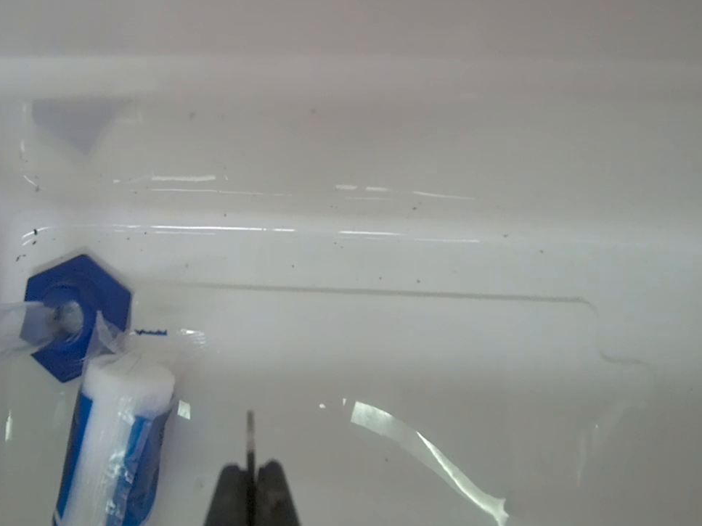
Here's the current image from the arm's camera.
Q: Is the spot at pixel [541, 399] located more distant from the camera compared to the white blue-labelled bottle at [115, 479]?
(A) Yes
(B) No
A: (A) Yes
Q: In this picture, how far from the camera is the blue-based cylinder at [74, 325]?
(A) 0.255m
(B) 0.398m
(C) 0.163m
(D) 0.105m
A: (C) 0.163m
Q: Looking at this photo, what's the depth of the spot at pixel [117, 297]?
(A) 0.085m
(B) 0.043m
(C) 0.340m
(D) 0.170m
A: (D) 0.170m
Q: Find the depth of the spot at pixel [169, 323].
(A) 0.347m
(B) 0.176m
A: (B) 0.176m
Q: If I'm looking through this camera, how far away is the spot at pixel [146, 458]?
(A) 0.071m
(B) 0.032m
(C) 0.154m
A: (C) 0.154m
